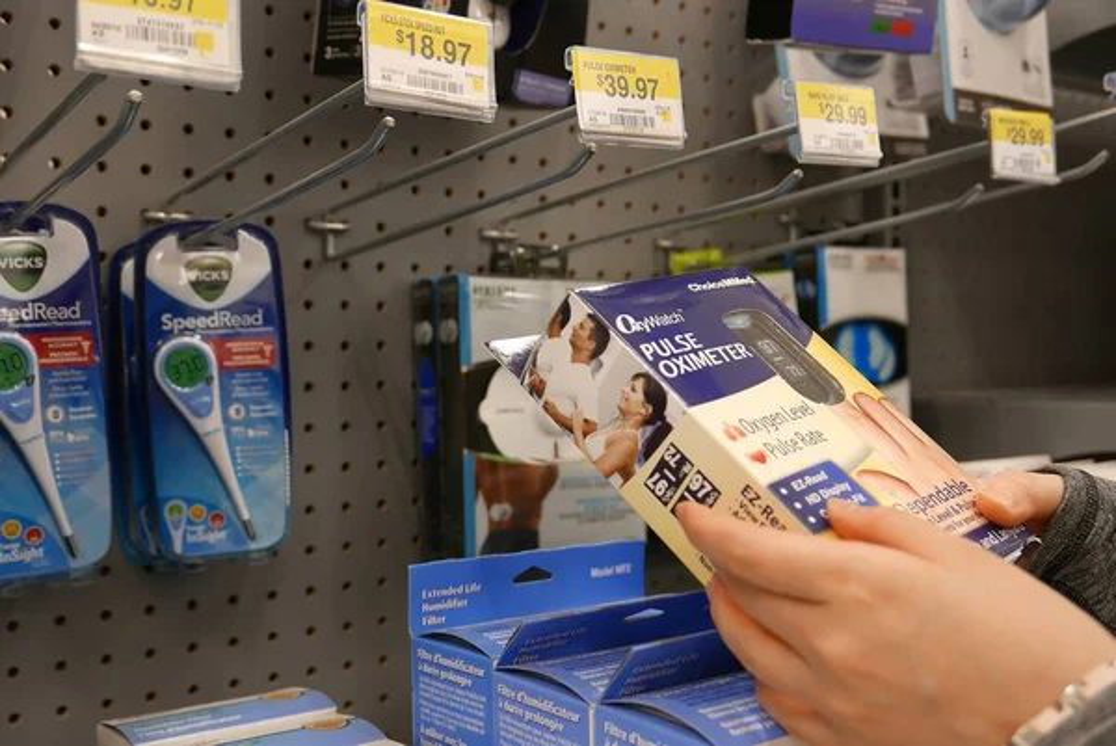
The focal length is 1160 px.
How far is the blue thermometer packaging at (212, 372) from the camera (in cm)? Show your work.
Opposite edges: (204, 220), (225, 557)
True size: about 27.4 cm
Size in the image = sqrt((225 - 204)^2 + (557 - 220)^2) = 338 px
Depth = focal length * true size / size in the image = 1160 * 27.4 / 338 = 94.0 cm
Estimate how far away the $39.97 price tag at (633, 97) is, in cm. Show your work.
Opposite edges: (574, 97), (682, 97)
True size: about 7.9 cm
Size in the image = 682 - 574 = 108 px
Depth = focal length * true size / size in the image = 1160 * 7.9 / 108 = 84.9 cm
